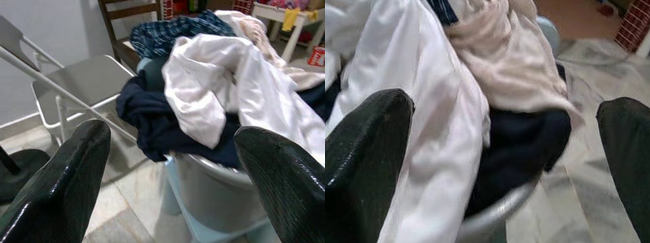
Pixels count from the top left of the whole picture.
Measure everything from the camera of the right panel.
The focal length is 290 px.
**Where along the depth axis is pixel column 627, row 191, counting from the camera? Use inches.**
3.4

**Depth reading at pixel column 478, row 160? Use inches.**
11.2

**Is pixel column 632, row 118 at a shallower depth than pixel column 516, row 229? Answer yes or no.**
Yes

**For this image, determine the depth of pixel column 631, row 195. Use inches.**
3.3

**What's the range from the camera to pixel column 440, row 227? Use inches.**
9.7

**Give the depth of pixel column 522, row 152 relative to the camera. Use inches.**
12.2

